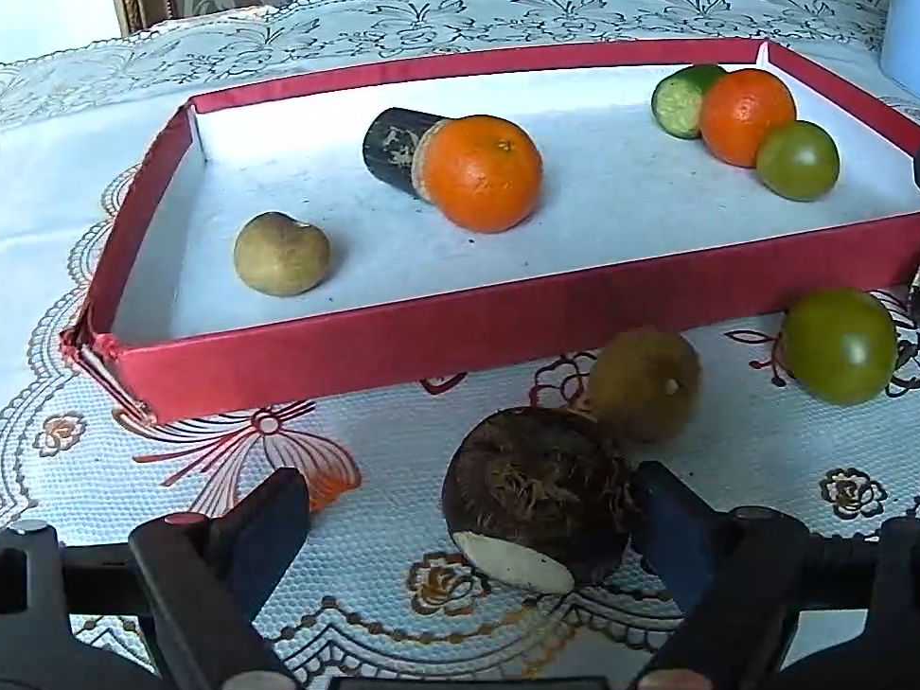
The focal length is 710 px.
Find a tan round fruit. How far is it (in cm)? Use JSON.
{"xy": [278, 251], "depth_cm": 21.8}
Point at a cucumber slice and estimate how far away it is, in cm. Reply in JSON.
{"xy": [678, 93], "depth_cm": 30.5}
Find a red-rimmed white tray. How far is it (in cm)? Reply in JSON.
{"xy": [646, 230], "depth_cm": 25.8}
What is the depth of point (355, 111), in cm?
33.1
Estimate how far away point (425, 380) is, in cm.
20.2
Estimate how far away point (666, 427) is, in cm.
16.9
